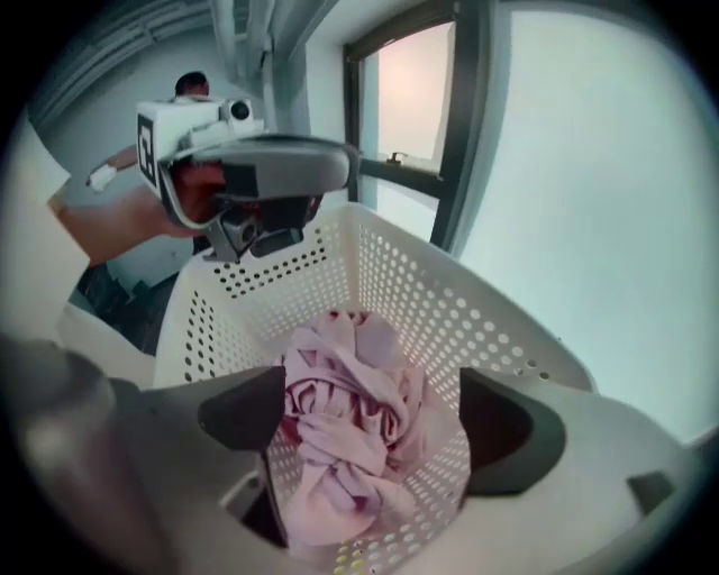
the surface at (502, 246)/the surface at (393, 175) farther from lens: surface at (393, 175)
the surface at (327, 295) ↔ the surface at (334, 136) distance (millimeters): 1228
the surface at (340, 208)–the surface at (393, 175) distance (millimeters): 798
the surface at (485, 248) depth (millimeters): 630
